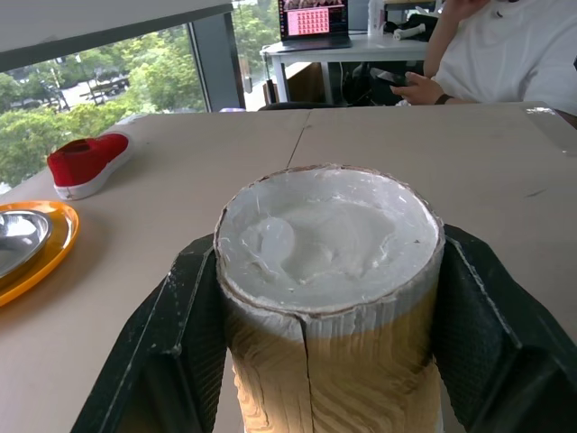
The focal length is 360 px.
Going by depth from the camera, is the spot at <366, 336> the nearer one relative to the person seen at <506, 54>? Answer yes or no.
Yes
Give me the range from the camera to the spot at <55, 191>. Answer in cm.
45.7 centimeters
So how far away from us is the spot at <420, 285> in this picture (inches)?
2.7 inches
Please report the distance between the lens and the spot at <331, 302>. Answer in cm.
6.4 centimeters
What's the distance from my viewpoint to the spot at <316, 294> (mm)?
67 millimeters
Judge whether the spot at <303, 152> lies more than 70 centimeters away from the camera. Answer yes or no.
No
